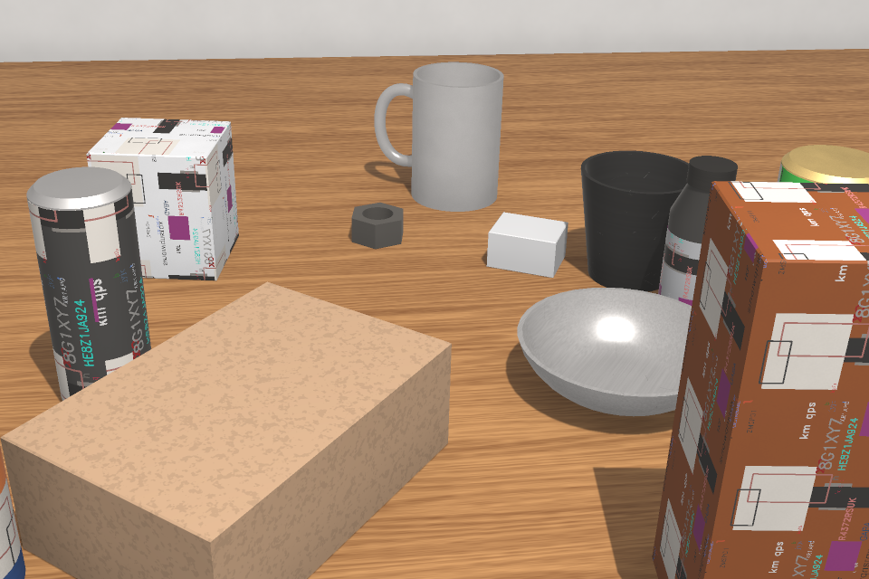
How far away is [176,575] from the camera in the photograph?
1.402ft

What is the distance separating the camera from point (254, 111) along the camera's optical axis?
1.08 meters

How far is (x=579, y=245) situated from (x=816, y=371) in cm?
44.9

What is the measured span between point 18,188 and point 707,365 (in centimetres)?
67.4

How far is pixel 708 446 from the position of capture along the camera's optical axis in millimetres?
405

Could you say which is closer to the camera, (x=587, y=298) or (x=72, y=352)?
(x=72, y=352)

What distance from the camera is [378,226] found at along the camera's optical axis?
0.79 meters

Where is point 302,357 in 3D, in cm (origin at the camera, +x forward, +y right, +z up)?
(52.6, -6.7, -3.5)

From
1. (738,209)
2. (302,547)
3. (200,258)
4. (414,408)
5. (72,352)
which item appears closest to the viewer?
(738,209)

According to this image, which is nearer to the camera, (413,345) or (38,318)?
(413,345)

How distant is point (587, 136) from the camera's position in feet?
3.40

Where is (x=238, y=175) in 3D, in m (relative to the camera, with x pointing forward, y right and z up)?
(0.921, -0.174, 0.101)

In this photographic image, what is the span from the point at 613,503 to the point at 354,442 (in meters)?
0.14

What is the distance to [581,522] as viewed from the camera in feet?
1.70

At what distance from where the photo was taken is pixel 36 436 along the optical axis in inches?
18.18

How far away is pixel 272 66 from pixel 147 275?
557 millimetres

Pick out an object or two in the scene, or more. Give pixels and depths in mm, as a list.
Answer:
- bowl (608, 348): 660 mm
- mug (450, 134): 830 mm

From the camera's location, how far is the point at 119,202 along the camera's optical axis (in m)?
0.54
